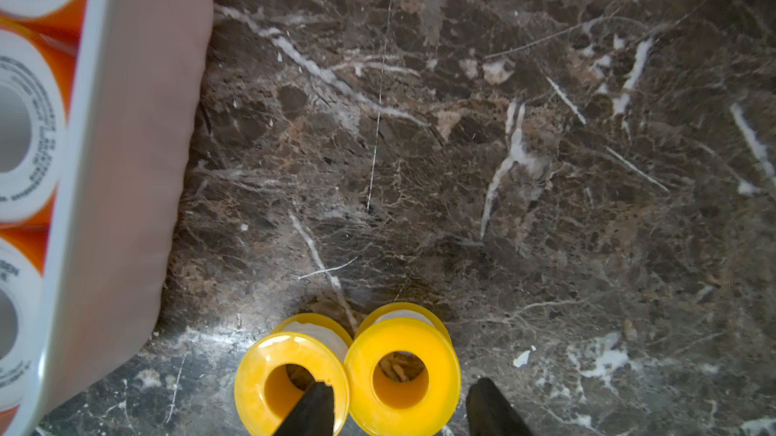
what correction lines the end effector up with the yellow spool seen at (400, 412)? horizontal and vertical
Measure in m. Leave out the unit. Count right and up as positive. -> (-0.001, -0.049)
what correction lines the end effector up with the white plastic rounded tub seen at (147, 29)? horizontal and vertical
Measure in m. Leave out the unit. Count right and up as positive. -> (-0.098, 0.102)
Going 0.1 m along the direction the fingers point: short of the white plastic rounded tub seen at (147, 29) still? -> Nope.
